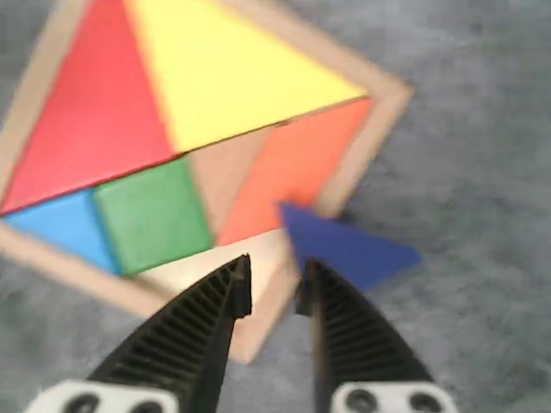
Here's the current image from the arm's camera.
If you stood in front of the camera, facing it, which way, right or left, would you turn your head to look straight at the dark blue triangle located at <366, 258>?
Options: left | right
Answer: left
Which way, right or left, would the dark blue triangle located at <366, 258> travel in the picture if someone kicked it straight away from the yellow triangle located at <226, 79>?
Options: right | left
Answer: right
